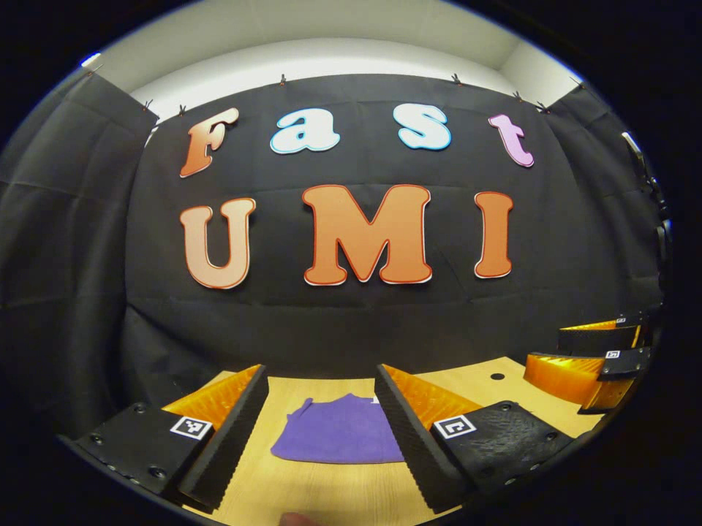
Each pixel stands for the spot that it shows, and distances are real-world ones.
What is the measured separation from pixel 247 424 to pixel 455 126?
1012mm

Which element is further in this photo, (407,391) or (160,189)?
(160,189)

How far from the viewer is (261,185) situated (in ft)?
2.300

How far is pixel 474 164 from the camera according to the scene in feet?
2.230

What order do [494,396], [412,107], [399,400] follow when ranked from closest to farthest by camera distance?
[399,400] < [494,396] < [412,107]

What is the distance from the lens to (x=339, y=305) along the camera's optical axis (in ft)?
2.334

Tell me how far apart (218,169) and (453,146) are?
868 mm

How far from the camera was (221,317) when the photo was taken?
743mm

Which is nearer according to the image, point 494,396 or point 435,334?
point 494,396

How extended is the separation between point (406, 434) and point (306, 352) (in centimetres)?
73.7

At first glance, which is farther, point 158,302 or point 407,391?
point 158,302

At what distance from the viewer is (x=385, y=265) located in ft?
2.251

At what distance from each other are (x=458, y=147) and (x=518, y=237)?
1.387 ft

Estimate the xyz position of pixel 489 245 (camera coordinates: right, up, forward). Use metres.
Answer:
(0.475, 0.068, 0.697)

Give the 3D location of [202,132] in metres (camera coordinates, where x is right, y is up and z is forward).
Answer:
(-0.617, 0.662, 0.716)

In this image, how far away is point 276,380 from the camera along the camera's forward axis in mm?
709

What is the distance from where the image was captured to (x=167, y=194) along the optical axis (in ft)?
2.394

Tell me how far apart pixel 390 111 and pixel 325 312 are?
0.840m

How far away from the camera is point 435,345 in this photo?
731 millimetres

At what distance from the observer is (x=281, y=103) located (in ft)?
2.304

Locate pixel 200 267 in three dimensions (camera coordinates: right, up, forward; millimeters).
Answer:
(-543, -17, 725)

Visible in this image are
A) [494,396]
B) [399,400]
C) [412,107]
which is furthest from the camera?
[412,107]

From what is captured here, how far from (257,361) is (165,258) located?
60.8cm
